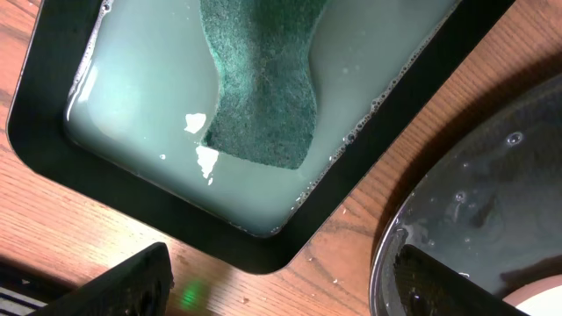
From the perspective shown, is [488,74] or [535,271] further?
[535,271]

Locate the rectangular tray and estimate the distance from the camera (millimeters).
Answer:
[176, 230], 205 millimeters

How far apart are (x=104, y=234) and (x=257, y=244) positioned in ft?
0.431

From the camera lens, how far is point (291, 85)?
0.171 metres

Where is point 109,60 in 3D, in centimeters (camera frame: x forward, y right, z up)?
(18.1, -11.1, 6.3)

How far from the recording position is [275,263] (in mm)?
217

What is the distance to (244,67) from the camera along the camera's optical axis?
16.4cm

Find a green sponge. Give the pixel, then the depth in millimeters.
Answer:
(262, 88), 164 millimeters

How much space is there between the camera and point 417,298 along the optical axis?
0.265ft

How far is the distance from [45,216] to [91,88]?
0.409ft

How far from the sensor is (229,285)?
26.6 cm

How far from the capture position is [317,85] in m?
0.189

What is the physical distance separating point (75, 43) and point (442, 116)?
9.59 inches

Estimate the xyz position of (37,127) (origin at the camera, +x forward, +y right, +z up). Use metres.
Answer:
(0.175, -0.153, 0.019)

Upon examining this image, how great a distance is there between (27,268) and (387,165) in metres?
0.325

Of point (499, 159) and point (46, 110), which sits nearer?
point (46, 110)

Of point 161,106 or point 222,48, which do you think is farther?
point 161,106

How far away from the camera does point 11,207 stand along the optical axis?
228 millimetres

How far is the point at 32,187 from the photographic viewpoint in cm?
22.1
